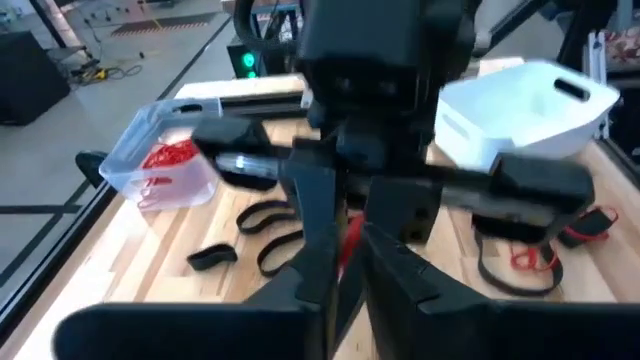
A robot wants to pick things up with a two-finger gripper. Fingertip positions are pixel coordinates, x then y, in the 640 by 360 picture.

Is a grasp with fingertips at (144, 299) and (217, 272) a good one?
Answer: No

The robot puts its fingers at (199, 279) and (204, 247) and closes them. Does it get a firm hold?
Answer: Yes

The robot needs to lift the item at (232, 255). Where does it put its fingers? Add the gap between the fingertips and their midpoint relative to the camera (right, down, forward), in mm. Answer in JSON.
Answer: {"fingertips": [[184, 271], [243, 249]], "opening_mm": 73, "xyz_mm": [-130, 94, 389]}

